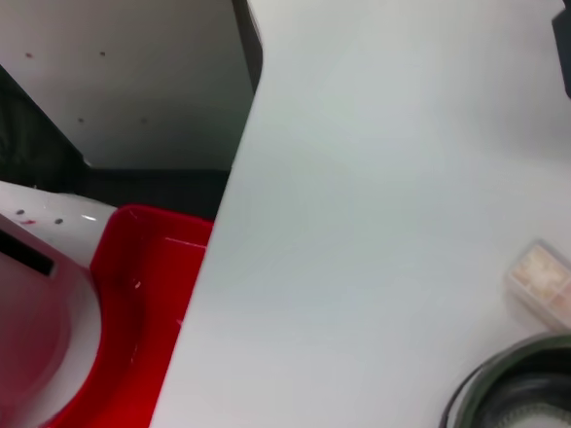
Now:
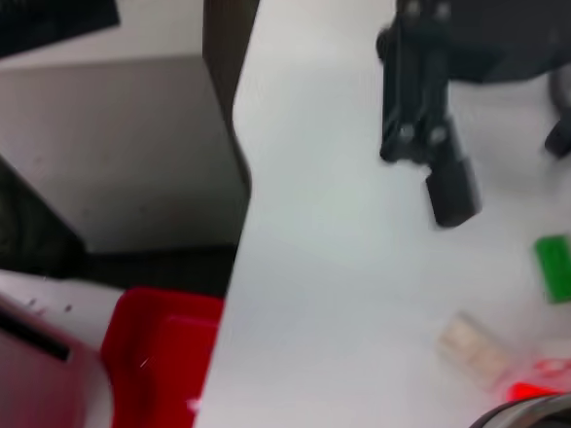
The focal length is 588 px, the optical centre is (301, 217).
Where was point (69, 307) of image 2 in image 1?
[59, 221]
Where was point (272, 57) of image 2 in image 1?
out of view
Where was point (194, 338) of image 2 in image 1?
[192, 263]
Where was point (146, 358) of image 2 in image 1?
[140, 280]
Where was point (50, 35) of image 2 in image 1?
out of view
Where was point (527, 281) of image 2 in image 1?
out of view
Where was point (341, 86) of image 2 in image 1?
out of view
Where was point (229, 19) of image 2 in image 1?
out of view
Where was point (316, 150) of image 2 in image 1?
[356, 19]
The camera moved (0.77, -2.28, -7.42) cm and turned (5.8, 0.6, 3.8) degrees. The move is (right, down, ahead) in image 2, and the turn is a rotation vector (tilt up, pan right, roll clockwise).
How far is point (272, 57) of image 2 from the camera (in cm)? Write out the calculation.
Match in image 1: out of view, so can't triangulate
Depth by eye ≈ 37.7 cm
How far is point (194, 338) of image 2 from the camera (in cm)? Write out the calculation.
Match in image 1: (192, 263)
Lens distortion: small
With the camera's turn undone = (192, 263) rotated by (-5.8, -0.6, -3.8) degrees = (189, 331)
Disparity in y = 331 - 338 = -7 px, too small to triangulate
Depth by eye ≈ 81.2 cm
